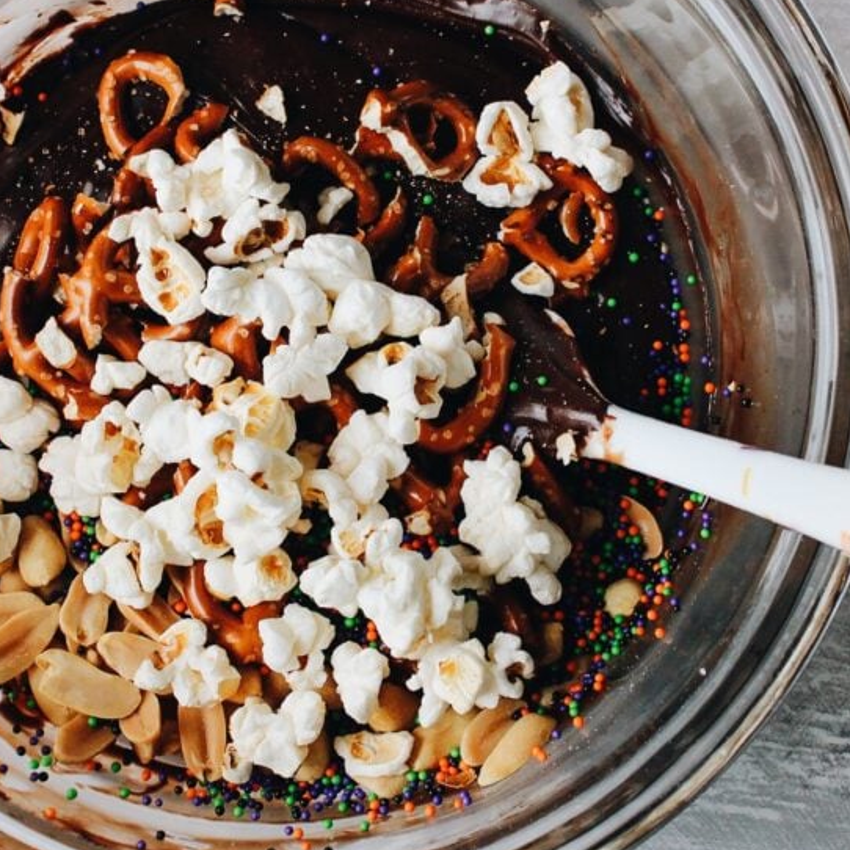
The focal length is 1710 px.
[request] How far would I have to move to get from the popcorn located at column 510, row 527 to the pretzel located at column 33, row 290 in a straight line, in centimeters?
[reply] 10.6 centimeters.
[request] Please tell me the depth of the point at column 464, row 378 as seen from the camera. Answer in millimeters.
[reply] 331 millimeters.
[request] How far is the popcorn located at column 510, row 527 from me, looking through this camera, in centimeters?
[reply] 32.6 centimeters.
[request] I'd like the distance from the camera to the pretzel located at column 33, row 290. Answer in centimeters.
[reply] 34.2 centimeters.
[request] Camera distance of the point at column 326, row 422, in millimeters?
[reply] 337 millimeters.
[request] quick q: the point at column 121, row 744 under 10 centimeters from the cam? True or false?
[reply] False.
